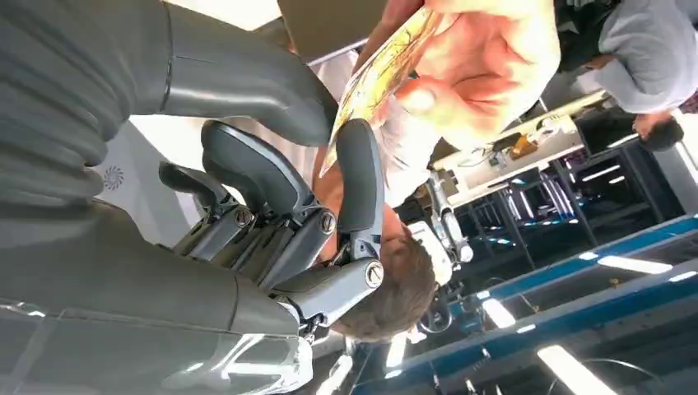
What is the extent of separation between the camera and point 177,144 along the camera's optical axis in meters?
0.547

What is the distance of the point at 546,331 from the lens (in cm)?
304.0

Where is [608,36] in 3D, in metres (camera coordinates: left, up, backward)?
(-1.250, 0.788, -1.698)

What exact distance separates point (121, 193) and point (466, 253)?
5.555ft

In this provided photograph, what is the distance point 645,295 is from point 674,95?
2.052m

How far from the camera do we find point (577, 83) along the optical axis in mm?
2175

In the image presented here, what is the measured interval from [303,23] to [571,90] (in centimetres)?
244.2

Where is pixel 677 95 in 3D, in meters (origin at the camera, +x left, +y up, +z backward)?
(-1.442, 0.457, -1.549)

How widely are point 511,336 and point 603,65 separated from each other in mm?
2307

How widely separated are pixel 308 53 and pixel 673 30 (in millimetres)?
2011

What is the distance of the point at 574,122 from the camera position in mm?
2302

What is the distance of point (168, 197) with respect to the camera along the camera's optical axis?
1.429 metres

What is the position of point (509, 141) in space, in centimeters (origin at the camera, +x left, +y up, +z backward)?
(-107.9, 39.8, -239.4)

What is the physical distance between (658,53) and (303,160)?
1808 mm

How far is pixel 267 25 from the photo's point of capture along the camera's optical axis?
21.32 inches

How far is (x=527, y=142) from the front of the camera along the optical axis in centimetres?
240.0

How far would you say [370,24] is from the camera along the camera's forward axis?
0.807ft

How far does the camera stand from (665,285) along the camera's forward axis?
9.243 ft
